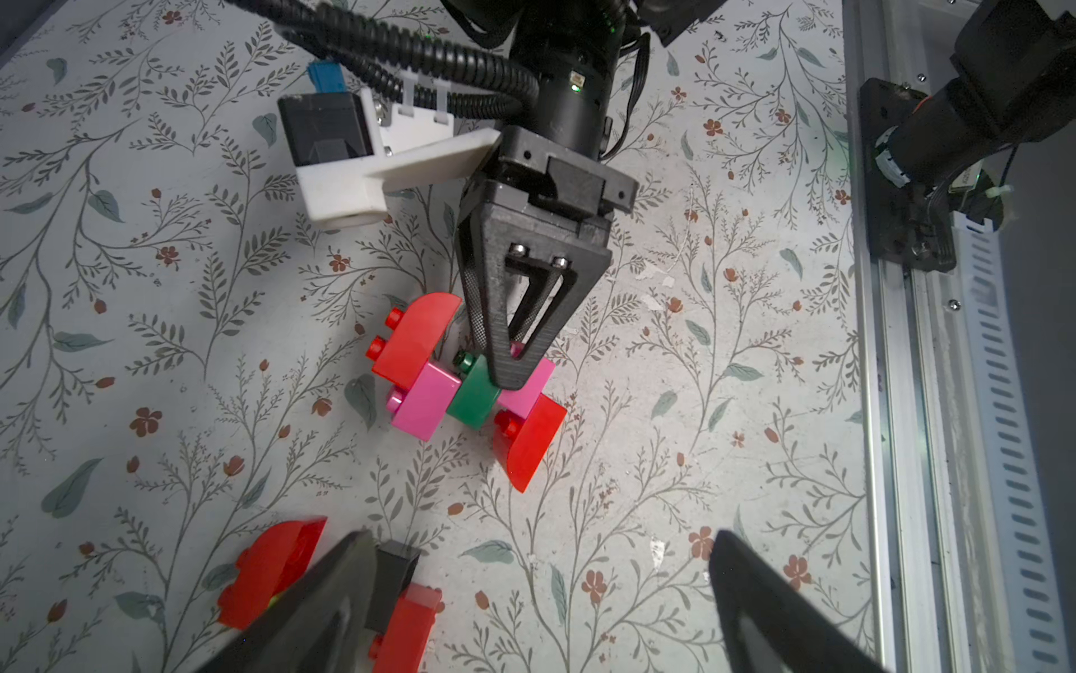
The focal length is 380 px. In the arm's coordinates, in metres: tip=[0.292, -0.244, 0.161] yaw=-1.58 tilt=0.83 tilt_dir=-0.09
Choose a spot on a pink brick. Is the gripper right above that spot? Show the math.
Pink brick: at (420, 412)
Going straight down, the gripper lands at: (516, 510)
Gap right in the image ~ -0.049 m
Gap up in the image ~ 0.046 m
Image right, in the arm's axes = (cos(yaw), sin(yaw)) = (cos(-1.58), sin(-1.58)) = (-0.009, -1.000)
Image up, in the arm's axes = (-sin(yaw), cos(yaw)) = (1.000, -0.009)
Move = gap right * image right + gap up * image up = -0.049 * (-0.009, -1.000) + 0.046 * (1.000, -0.009) = (0.046, 0.049) m
New position = tip + move = (0.292, -0.244) + (0.046, 0.049) = (0.338, -0.195) m
Length of the move = sqrt(0.046**2 + 0.049**2) = 0.067 m
Lined up (within 0.02 m)? 0.067 >= 0.02, so no
